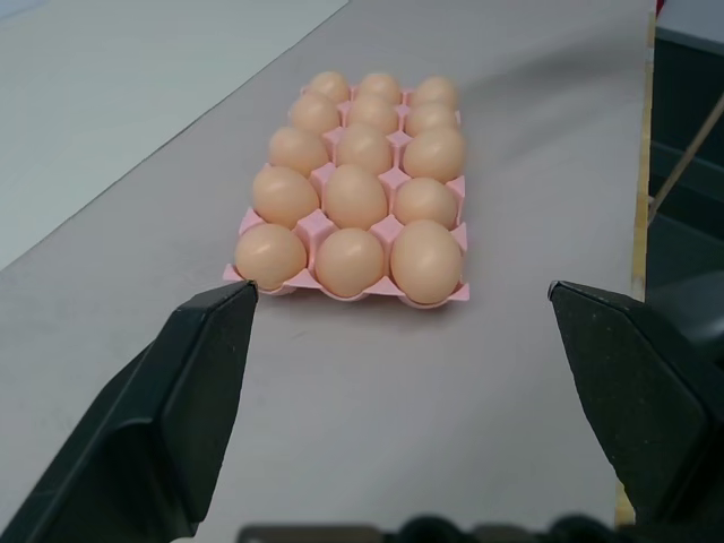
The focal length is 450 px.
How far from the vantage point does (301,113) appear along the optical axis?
1.087ft

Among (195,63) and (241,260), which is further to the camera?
(195,63)

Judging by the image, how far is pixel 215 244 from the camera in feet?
0.960

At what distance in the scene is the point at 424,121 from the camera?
0.316 metres

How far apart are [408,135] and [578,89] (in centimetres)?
23.3

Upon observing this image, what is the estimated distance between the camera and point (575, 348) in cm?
9.4

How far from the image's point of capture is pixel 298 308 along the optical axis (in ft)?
0.853

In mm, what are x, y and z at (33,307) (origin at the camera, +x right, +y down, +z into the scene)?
(-193, 19, 259)

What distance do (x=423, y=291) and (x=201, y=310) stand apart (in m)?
0.170

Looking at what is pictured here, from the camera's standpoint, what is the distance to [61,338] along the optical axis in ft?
0.801

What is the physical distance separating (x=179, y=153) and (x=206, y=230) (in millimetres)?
102

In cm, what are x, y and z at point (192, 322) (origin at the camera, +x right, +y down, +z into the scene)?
(-2.8, 0.8, 7.4)

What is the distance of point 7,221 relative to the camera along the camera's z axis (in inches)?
12.16

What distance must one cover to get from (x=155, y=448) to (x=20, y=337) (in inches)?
9.66

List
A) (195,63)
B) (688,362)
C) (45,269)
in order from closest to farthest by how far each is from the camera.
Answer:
(688,362), (45,269), (195,63)

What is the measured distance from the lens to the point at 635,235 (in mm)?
305

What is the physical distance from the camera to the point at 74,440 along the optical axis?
58 millimetres

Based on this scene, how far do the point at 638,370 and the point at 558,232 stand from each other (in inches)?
10.00

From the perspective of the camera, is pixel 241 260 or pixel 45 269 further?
pixel 45 269

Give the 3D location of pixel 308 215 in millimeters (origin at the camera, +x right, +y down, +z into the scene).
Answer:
(-32, -36, 275)

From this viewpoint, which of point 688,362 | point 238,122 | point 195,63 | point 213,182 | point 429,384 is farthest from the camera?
point 195,63

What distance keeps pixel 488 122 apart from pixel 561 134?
0.064 m
